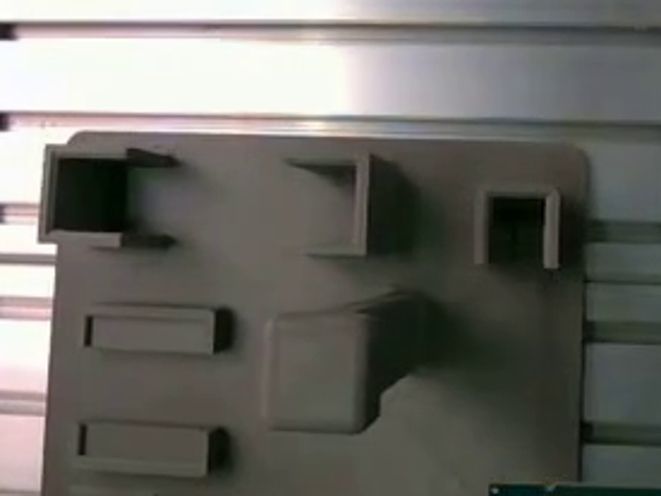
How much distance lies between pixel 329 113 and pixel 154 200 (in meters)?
0.081

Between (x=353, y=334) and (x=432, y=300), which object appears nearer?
(x=353, y=334)

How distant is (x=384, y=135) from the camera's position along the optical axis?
390mm

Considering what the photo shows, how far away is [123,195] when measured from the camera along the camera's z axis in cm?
41.1

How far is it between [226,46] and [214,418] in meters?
0.152

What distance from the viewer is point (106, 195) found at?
40.3 cm

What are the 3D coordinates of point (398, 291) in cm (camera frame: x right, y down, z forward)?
(2.7, 1.6, 36.9)

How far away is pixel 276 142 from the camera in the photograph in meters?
0.396

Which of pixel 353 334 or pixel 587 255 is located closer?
pixel 353 334

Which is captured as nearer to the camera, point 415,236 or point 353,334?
point 353,334

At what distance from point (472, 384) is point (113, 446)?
14.4cm

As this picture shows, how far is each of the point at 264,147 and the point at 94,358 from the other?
10.9 cm

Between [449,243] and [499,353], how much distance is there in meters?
0.047

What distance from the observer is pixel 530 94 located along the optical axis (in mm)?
371

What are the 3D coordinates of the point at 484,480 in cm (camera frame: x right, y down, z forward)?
(6.1, 9.0, 37.4)

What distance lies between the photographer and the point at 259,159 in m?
0.398

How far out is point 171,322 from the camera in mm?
393

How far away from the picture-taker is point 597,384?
0.367m

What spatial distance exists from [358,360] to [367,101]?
171mm

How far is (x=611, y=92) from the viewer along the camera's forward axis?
362mm

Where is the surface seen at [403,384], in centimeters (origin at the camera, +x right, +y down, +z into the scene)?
(2.9, 5.3, 37.8)
